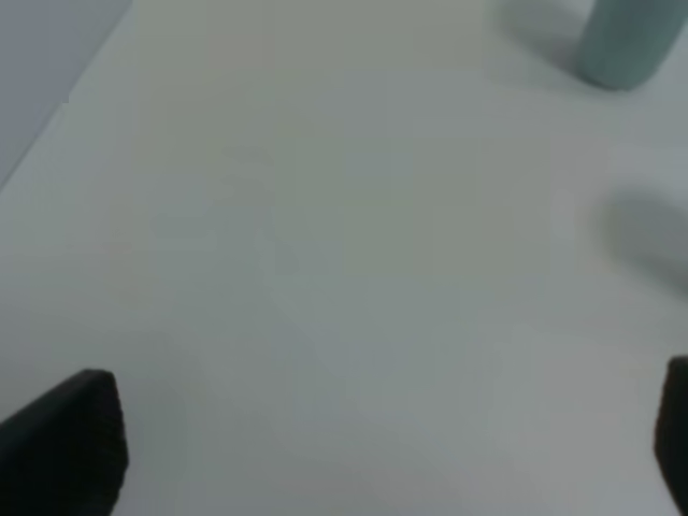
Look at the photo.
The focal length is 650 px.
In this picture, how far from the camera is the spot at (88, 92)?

The camera is 44.2 cm from the spot at (88, 92).

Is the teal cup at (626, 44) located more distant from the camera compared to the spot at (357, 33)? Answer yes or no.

No

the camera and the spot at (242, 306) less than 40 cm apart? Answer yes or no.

Yes

